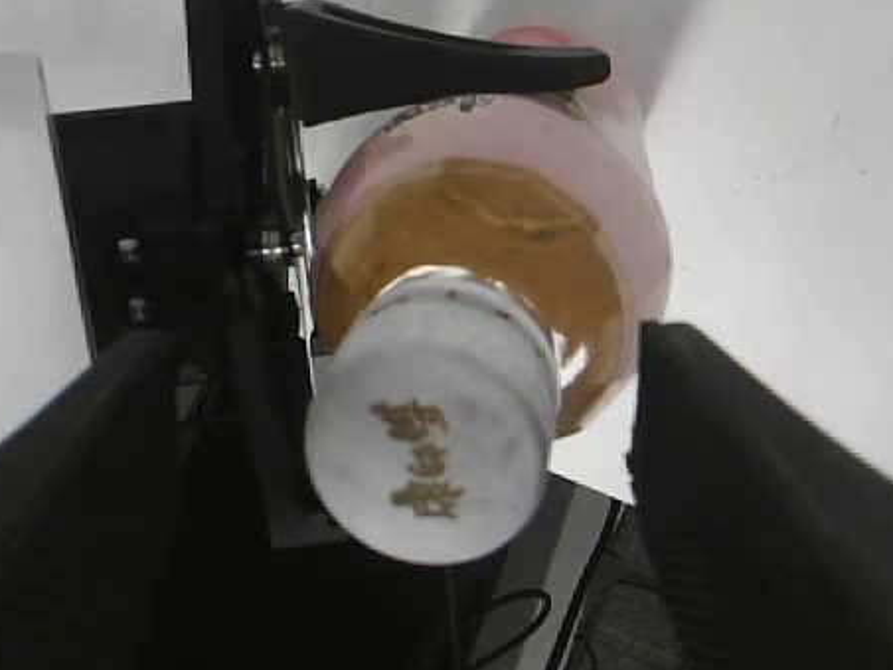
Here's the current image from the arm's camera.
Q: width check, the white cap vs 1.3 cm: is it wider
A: yes
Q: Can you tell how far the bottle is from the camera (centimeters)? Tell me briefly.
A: Estimated at 13.8 cm.
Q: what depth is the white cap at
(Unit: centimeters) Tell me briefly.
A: Depth: 10.9 cm.
